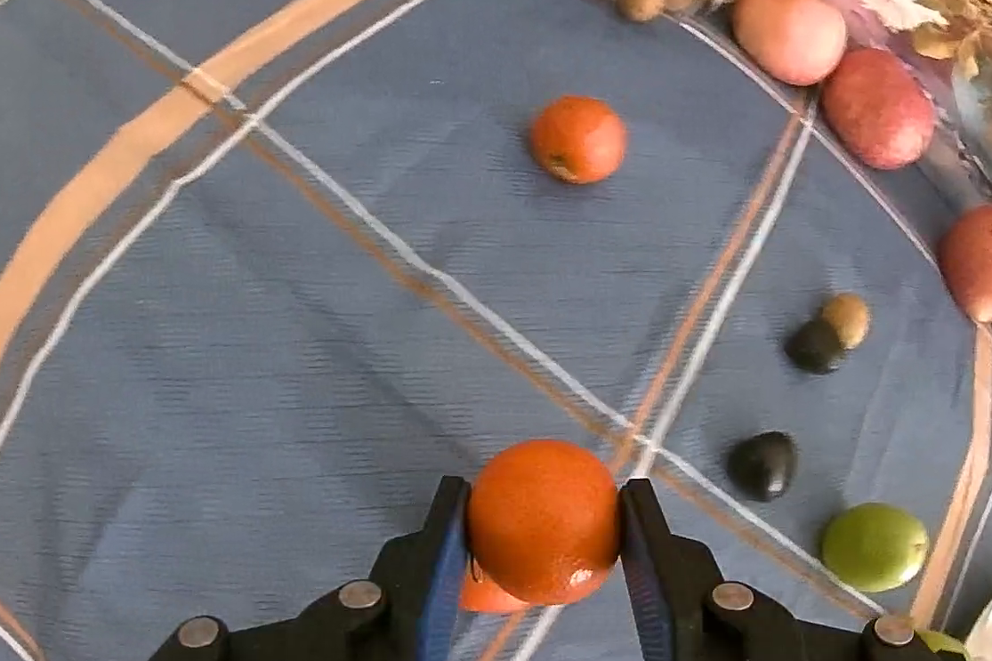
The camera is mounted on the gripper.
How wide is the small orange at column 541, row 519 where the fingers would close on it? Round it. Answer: approx. 3 cm
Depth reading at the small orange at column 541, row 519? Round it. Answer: approx. 10 cm
